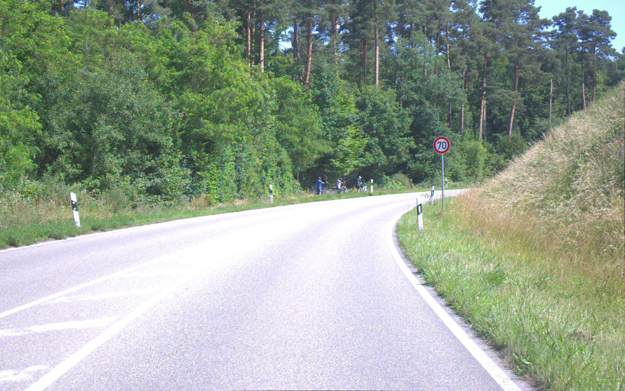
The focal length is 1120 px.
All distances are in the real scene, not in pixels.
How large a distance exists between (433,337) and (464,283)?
11.4ft

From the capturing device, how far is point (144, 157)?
157 feet

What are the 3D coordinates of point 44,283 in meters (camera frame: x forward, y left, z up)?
(15.52, 3.70, -1.27)

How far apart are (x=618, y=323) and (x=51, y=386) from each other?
6.37 metres

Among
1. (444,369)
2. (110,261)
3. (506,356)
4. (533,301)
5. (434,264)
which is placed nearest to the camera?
(444,369)

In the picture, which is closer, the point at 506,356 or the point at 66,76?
the point at 506,356

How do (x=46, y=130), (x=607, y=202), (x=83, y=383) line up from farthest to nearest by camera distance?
(x=46, y=130) → (x=607, y=202) → (x=83, y=383)

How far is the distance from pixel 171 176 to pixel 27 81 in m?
10.2

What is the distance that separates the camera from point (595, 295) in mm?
14094

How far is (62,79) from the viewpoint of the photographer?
45959 millimetres

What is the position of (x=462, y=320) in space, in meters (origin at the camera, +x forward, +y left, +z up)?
(12.09, -1.65, -1.39)

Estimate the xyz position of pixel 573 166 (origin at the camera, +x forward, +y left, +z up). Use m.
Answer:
(33.49, -7.91, 0.75)

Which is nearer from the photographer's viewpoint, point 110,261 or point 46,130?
point 110,261

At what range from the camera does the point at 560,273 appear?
16.9m

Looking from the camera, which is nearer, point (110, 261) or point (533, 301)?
point (533, 301)

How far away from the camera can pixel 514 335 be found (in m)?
9.79

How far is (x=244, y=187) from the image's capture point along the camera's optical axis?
62.2 m

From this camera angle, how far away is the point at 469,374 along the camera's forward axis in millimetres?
8793

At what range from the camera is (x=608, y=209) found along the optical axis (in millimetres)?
24796

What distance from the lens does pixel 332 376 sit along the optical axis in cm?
856

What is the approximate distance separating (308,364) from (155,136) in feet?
133

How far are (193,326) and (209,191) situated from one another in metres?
44.1

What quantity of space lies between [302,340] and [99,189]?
119 ft
